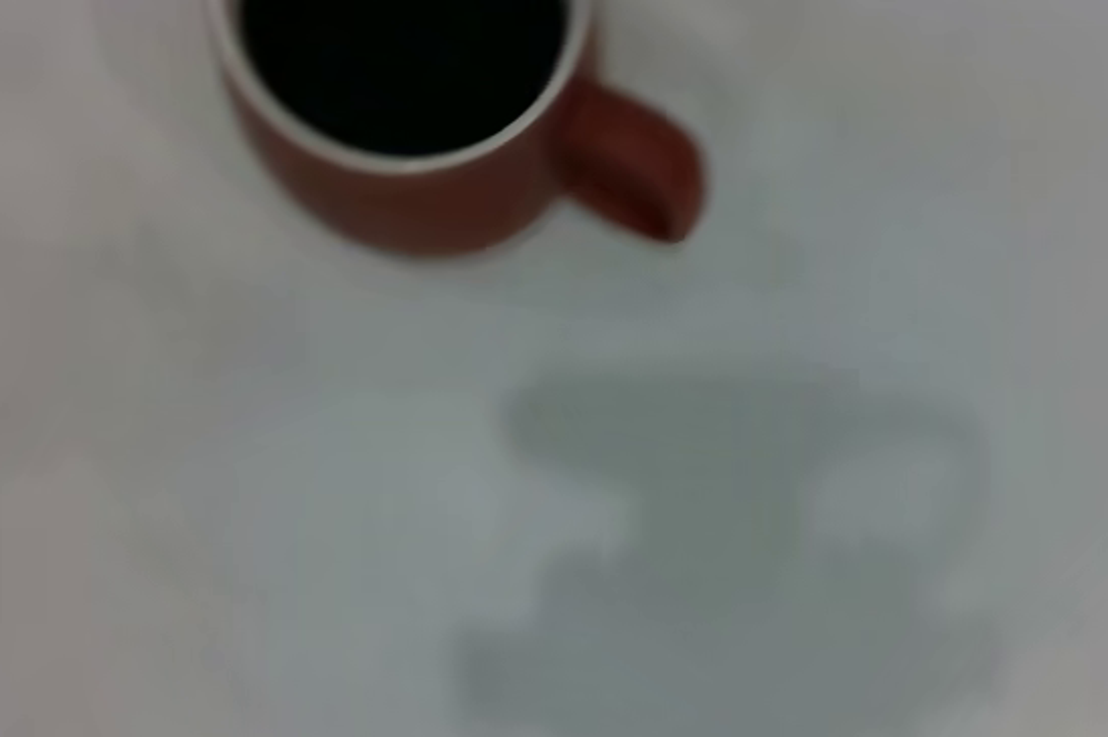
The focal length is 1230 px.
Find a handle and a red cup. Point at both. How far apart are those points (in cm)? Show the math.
Handle: pixel (626, 160), depth ~ 30.2 cm
Red cup: pixel (586, 142), depth ~ 30.1 cm
Gap across the image ~ 1.1 cm
Depth gap = 30.2 - 30.1 = 0.1 cm
Distance = sqrt(gap across the image**2 + depth gap**2) = sqrt(1.1**2 + 0.1**2) = 1.1 cm
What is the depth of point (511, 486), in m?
0.355
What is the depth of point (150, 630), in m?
0.345
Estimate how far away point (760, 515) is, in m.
0.363
